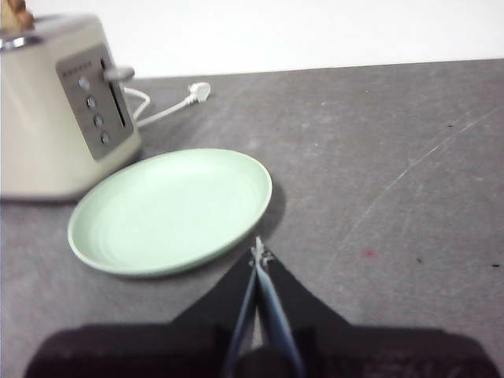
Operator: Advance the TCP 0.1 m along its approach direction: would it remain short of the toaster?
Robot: yes
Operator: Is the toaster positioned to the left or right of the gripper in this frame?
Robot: left
